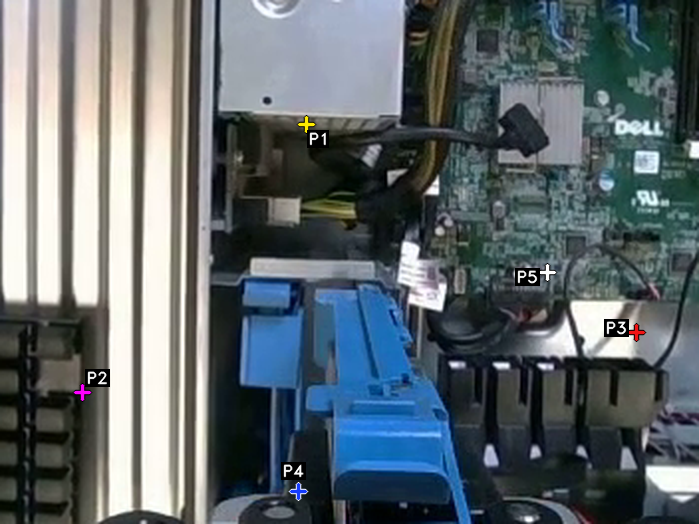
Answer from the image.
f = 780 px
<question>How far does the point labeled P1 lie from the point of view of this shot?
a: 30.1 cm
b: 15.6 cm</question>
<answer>a</answer>
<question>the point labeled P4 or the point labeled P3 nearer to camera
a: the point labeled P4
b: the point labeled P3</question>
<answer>a</answer>
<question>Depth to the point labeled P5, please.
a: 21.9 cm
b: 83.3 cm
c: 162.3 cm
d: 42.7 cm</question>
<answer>d</answer>
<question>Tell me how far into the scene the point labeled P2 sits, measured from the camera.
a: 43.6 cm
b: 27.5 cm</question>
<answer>a</answer>
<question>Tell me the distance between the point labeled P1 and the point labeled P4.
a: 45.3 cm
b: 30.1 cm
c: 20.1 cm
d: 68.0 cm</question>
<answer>c</answer>
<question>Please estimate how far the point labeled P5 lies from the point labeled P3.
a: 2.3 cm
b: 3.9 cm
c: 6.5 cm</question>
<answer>c</answer>
